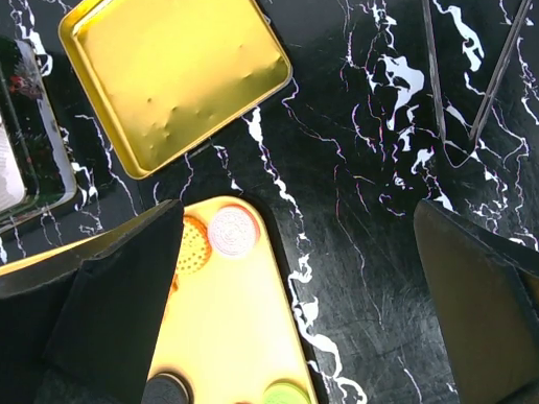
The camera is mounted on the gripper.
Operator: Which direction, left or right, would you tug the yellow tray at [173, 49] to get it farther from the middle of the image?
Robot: left
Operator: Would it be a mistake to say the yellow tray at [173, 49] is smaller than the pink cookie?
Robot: yes
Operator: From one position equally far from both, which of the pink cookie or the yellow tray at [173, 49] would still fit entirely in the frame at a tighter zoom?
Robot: the pink cookie
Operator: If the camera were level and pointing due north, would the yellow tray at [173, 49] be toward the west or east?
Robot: west
